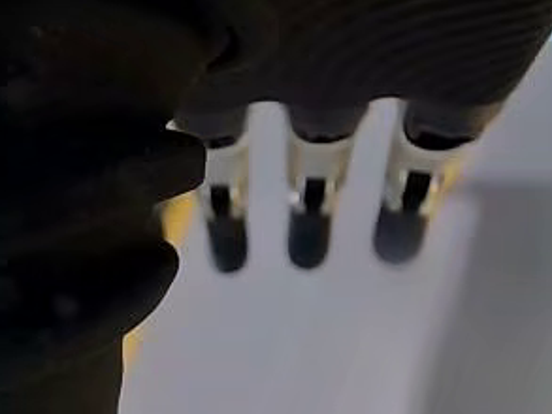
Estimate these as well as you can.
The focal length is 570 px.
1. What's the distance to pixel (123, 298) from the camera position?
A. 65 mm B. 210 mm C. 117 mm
A. 65 mm
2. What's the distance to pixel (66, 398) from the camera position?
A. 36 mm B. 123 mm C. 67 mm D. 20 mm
C. 67 mm
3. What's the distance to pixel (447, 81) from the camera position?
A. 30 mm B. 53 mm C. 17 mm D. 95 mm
D. 95 mm
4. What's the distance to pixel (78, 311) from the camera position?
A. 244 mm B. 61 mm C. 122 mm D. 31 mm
B. 61 mm
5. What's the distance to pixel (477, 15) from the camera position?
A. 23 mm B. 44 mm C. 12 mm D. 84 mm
D. 84 mm
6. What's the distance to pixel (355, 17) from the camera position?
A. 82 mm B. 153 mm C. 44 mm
A. 82 mm
